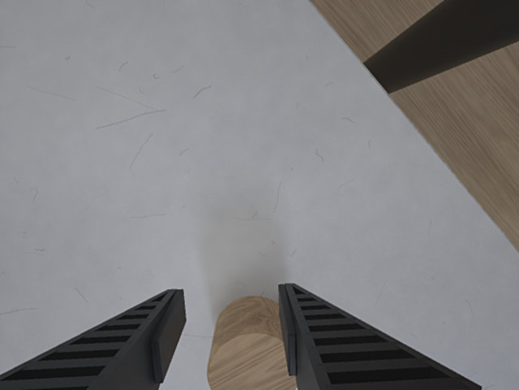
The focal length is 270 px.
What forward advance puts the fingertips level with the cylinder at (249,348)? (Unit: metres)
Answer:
Roughly 0.035 m ahead of the tips.
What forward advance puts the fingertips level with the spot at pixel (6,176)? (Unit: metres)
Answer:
Roughly 0.071 m ahead of the tips.
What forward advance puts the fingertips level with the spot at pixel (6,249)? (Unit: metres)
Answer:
Roughly 0.071 m ahead of the tips.
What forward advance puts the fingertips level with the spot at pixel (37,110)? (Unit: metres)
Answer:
Roughly 0.072 m ahead of the tips.
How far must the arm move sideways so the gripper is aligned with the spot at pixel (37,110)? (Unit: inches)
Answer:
Around 4.6 in left.
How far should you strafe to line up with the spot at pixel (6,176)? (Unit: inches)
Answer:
5.5 in left to line up with the spot at pixel (6,176).
